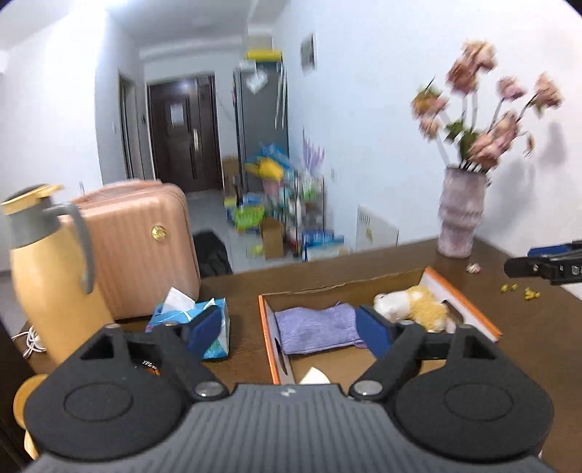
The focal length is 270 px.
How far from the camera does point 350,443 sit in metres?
0.041

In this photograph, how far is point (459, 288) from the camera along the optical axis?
0.531 meters

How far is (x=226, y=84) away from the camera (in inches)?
154.59

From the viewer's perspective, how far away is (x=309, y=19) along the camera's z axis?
1.724 meters

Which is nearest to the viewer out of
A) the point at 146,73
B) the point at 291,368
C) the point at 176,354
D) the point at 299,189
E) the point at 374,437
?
the point at 374,437

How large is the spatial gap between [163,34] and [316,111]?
2.835m

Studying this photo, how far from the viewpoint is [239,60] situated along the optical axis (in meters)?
3.787

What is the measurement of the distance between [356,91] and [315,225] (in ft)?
3.790

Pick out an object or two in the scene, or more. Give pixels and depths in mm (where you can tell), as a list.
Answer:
- purple knitted cloth (315, 327): 412 mm
- white scrap (315, 377): 339 mm
- yellow jug (47, 276)
- blue tissue pack (176, 316): 393 mm

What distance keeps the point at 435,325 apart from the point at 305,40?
2445mm

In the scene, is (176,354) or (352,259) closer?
(176,354)

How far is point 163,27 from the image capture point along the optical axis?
2474 mm

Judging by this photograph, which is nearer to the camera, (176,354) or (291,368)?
(176,354)

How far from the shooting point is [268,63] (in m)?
2.540

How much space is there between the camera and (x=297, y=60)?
7.178 ft

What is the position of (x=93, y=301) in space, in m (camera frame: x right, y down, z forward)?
(-0.281, 0.084, 0.308)

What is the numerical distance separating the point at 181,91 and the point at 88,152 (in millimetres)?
2489

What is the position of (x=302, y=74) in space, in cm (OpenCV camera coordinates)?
(11.7, -154.2, 214.7)
